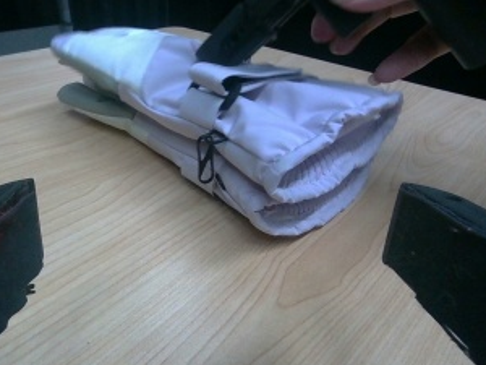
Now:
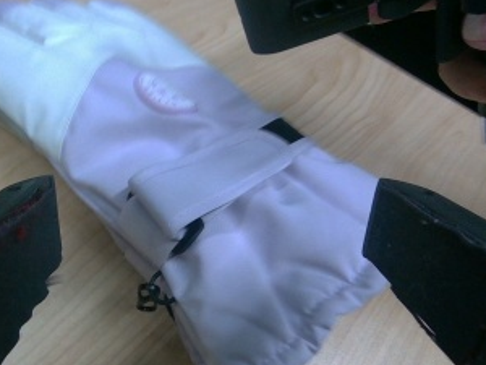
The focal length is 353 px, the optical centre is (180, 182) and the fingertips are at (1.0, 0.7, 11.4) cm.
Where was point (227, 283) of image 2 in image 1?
[260, 113]
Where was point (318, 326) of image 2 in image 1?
[332, 123]
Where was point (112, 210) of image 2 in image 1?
[174, 110]
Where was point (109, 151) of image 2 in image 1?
[176, 80]
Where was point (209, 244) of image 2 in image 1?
[247, 104]
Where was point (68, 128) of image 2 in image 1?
[147, 68]
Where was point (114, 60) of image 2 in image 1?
[174, 36]
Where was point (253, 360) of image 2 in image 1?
[286, 146]
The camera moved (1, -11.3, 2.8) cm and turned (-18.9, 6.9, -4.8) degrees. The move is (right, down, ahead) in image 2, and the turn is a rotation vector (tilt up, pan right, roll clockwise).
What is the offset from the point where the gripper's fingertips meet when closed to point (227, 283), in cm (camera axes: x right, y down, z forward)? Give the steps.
Match in image 1: (260, 113)
Lens distortion: small
Without the rotation = (260, 113) rotated by (18.9, -6.9, 4.8) degrees = (234, -12)
Parallax in y = -12 - 283 = -295 px
Pixels from centre = -12 - 182 = -194 px
Depth = (focal length × move down - pixels from centre × move ahead) / parallax = (353 × (-11.3) - (-194) × 2.8) / (-295) = (-3988.9 - (-543.2)) / (-295) = -3445.7 / (-295) = 11.7 cm
Right of the camera = (x - centre x) × depth / focal length = (227 - 180) × 11.7 / 353 = 1.6 cm
Down from the camera = (y - centre y) × depth / focal length = (283 - 182) × 11.7 / 353 = 3.3 cm
Offset = (right, down, depth) - fingertips = (1.6, 3.3, 11.7) - (1.0, 0.7, 11.4) = (0.6, 2.6, 0.3) cm
Would the fingertips close on that exact spot? no
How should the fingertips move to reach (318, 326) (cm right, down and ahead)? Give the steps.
Match in image 1: (332, 123)
Lens distortion: small
Without the rotation = (332, 123) rotated by (18.9, -6.9, 4.8) degrees = (307, 10)
Parallax in y = 10 - 326 = -316 px
Pixels from centre = 10 - 182 = -172 px
Depth = (focal length × move down - pixels from centre × move ahead) / parallax = (353 × (-11.3) - (-172) × 2.8) / (-316) = (-3988.9 - (-481.6)) / (-316) = -3507.3 / (-316) = 11.1 cm
Right of the camera = (x - centre x) × depth / focal length = (318 - 180) × 11.1 / 353 = 4.3 cm
Down from the camera = (y - centre y) × depth / focal length = (326 - 182) × 11.1 / 353 = 4.5 cm
Offset = (right, down, depth) - fingertips = (4.3, 4.5, 11.1) - (1.0, 0.7, 11.4) = (3.3, 3.8, -0.3) cm
Would the fingertips close on that exact spot? no
